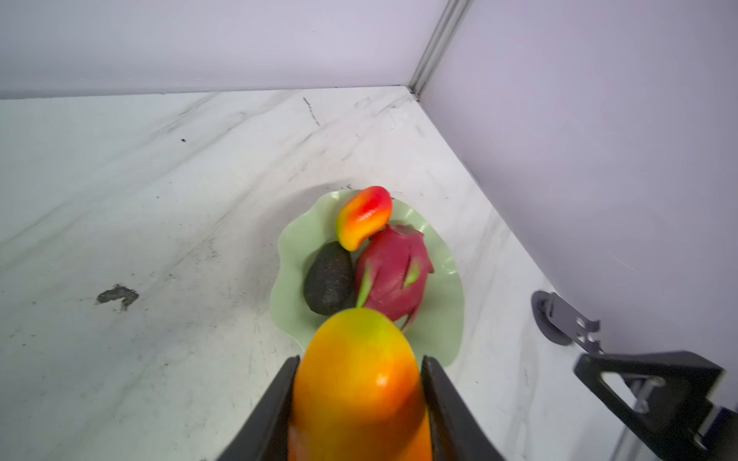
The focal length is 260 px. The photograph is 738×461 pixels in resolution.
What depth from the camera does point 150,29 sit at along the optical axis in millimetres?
340

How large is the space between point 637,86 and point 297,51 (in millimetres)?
537

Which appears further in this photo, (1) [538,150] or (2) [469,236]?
(1) [538,150]

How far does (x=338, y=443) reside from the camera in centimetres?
6.4

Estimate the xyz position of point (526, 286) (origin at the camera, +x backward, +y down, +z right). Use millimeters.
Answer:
(-451, 96, 284)

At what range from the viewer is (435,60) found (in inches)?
24.54

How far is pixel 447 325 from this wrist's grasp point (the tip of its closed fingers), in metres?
0.240

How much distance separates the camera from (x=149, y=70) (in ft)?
1.229

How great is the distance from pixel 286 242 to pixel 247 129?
0.755ft

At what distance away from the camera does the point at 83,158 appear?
0.307 m

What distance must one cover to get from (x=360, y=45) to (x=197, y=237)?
1.491 feet

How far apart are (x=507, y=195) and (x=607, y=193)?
0.552 feet

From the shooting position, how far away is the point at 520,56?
1.605 ft

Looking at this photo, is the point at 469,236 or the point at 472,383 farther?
the point at 469,236

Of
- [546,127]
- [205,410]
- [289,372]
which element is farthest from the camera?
[546,127]

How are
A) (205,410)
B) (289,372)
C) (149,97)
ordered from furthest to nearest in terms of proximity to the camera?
(149,97) > (205,410) > (289,372)

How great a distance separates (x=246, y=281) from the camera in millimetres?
303

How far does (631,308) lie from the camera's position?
448 mm

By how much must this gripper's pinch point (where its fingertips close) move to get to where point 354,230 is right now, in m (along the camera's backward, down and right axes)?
(-0.203, -0.047, -0.011)

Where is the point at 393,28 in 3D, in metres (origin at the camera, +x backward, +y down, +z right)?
(-0.526, -0.379, 0.061)

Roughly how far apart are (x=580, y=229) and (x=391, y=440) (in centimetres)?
57.6

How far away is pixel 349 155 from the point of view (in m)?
0.460

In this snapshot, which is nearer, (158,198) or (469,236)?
(158,198)

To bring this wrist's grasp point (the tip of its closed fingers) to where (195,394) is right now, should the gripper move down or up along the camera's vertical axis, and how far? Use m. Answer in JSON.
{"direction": "down", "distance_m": 0.095}

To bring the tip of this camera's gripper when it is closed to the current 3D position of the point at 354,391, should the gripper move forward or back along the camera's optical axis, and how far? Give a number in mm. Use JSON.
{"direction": "back", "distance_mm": 30}

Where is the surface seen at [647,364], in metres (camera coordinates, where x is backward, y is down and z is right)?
(-0.164, 0.082, 0.181)

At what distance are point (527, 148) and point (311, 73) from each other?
454 mm
